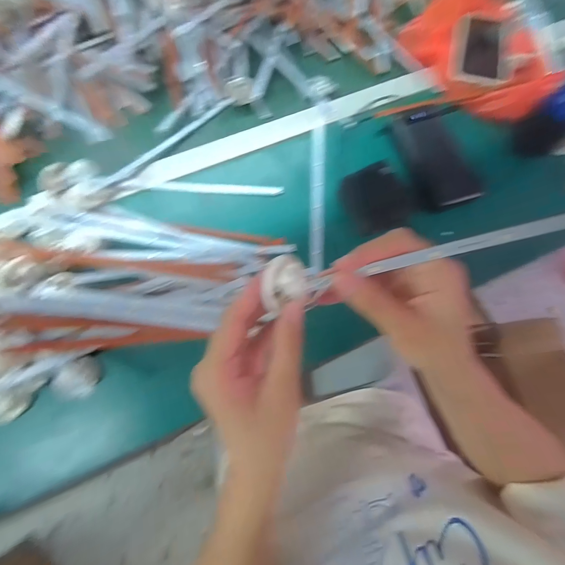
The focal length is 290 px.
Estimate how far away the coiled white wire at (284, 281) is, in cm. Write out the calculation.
Opposite edges: (275, 257), (275, 316)
Real span ≈ 3.7 cm
Span in pixels = 316 − 257 = 59 px
Depth = focal length × real span ÷ span in pixels = 290 × 3.7 ÷ 59 = 18.2 cm
